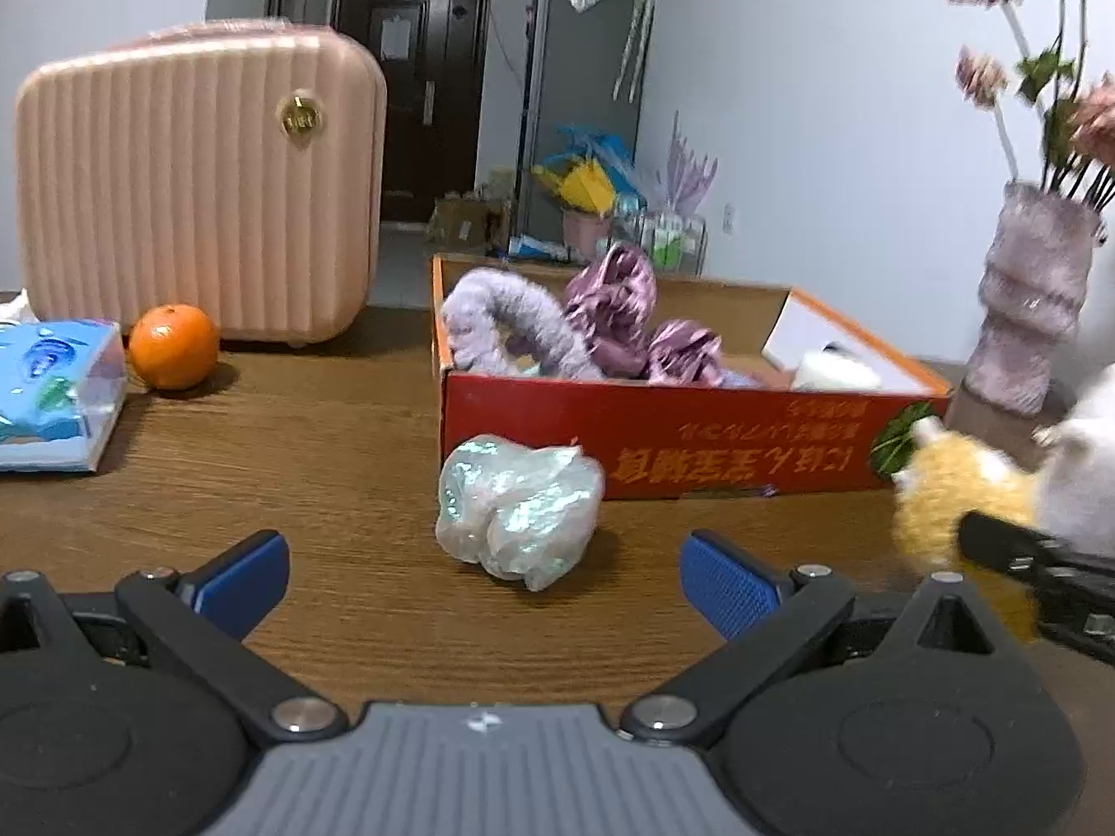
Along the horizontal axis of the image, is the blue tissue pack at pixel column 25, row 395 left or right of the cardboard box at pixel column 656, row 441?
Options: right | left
left
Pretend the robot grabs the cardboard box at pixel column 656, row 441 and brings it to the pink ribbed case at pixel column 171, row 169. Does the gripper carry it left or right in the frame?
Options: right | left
left
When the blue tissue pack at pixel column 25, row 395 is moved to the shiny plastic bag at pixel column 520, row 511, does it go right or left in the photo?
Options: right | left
right
